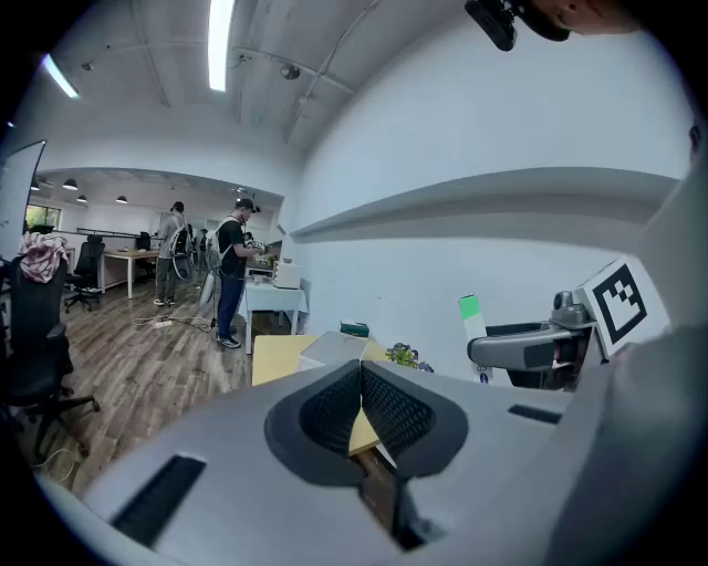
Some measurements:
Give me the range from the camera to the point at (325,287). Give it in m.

The point at (325,287) sits about 1.491 metres away.

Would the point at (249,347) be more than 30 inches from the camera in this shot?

Yep.

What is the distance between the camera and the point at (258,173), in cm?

222.9 centimetres.

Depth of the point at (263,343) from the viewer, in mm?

642 millimetres, roughly.

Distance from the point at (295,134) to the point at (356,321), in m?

Around 3.030 metres, point to point.

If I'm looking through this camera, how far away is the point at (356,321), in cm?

105.8 centimetres.

